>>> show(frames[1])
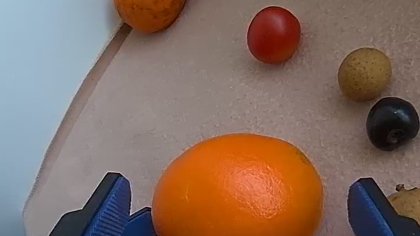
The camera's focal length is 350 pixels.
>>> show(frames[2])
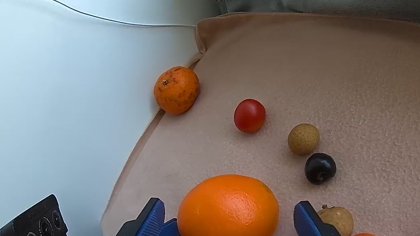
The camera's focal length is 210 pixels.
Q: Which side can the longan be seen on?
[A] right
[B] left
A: A
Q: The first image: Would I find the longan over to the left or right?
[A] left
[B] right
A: B
